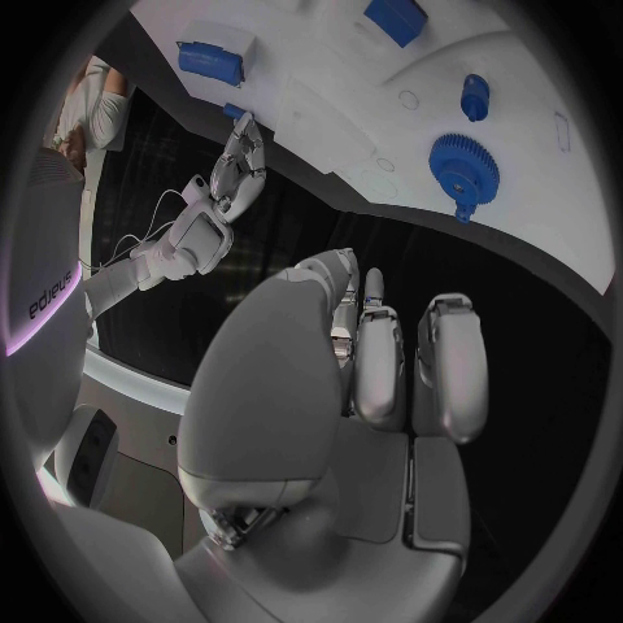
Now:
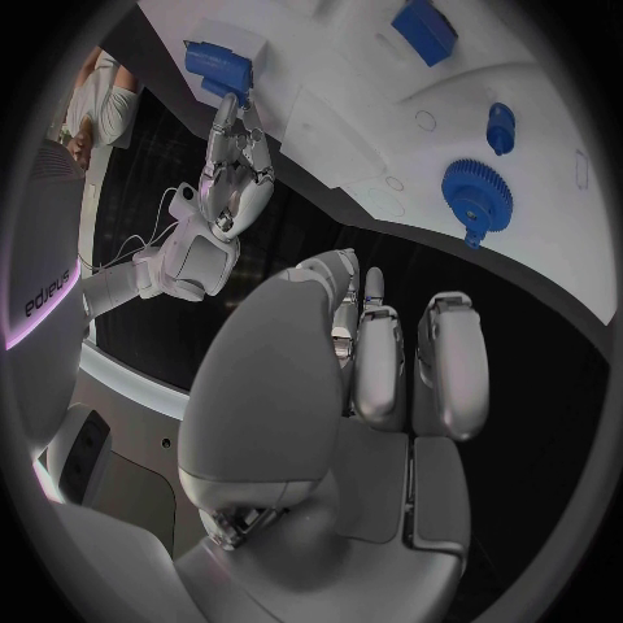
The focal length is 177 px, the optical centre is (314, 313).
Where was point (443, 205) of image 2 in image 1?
[432, 181]
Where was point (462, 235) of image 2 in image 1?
[453, 211]
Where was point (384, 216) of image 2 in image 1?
[378, 198]
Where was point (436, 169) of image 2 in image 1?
[423, 146]
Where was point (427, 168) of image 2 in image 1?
[414, 146]
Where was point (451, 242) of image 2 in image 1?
[443, 219]
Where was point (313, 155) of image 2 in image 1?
[305, 141]
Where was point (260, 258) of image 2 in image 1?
[258, 251]
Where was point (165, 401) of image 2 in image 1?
[169, 399]
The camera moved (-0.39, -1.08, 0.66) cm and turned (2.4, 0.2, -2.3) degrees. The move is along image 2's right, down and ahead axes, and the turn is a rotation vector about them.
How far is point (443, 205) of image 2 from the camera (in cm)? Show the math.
Match in image 1: (432, 181)
Lens distortion: too large to triangulate
Estimated depth: about 14.7 cm
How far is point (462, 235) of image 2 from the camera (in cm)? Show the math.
Match in image 1: (453, 211)
Lens distortion: too large to triangulate
Estimated depth: about 16.1 cm
